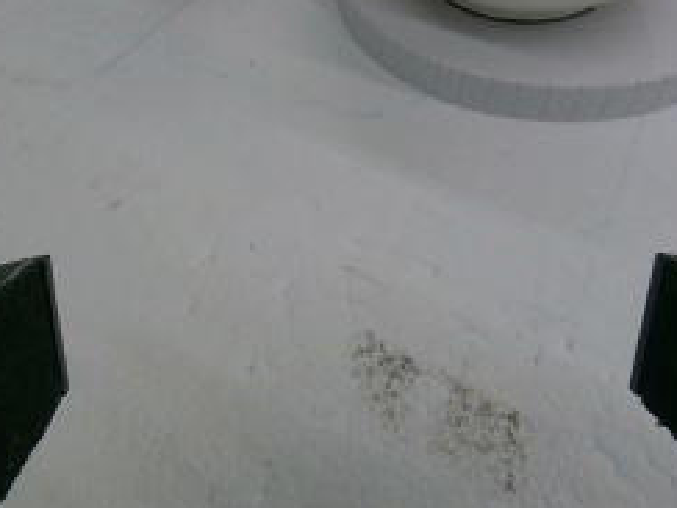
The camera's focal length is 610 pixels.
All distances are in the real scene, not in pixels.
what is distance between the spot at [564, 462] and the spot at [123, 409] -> 11.3 centimeters
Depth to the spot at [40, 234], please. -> 19.4 centimeters
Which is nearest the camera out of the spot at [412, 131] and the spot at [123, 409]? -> the spot at [123, 409]
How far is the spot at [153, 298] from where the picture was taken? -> 17.9 centimeters
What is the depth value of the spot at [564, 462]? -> 15.1 centimeters
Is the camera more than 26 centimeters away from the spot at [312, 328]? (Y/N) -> N
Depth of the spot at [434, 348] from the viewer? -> 16.9 centimeters
